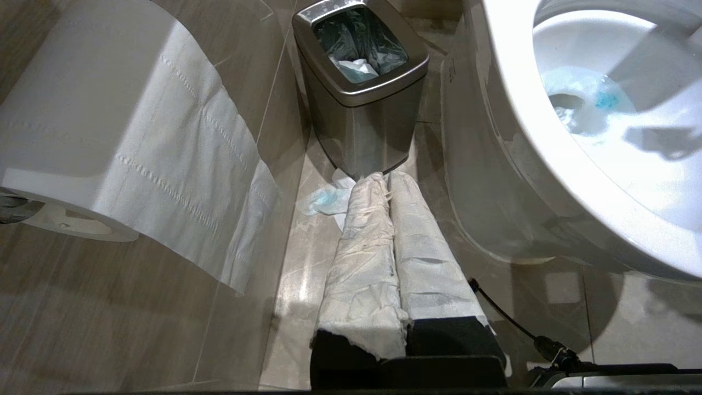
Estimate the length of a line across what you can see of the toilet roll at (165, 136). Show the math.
True span ~ 16.8 cm
Edge pixels: (14, 88), (268, 170)
Span in the image = sqrt((268 - 14)**2 + (170 - 88)**2) = 267 px
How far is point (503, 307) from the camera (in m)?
0.704
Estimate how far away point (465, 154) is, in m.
0.697
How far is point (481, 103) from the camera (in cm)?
48.5
